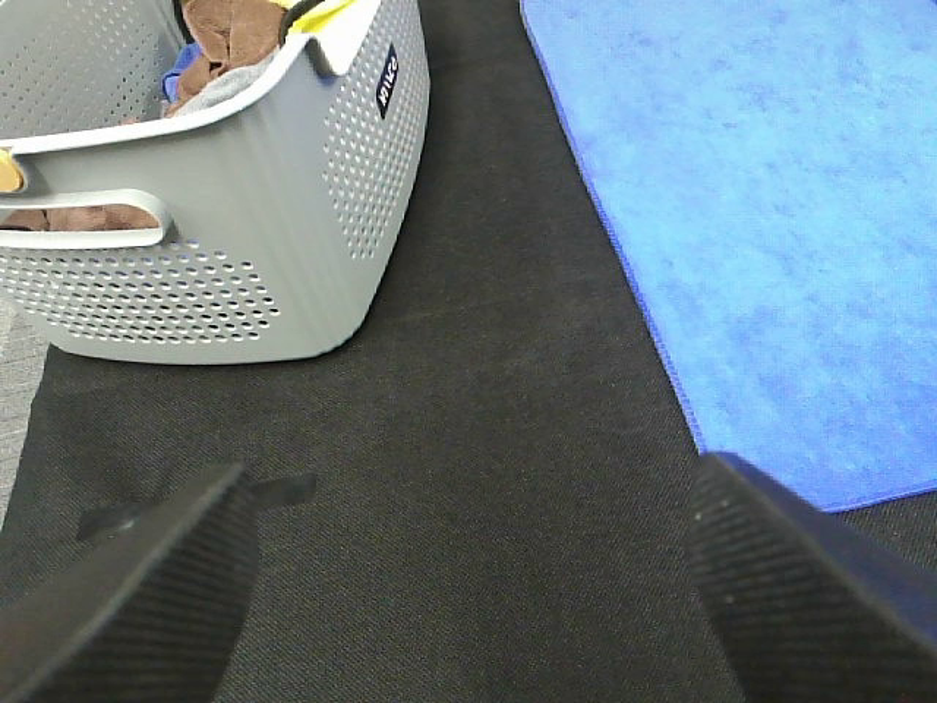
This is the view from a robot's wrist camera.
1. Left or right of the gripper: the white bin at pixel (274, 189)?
left
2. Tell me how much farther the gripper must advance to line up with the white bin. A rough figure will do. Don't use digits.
two hundred fifty-four millimetres
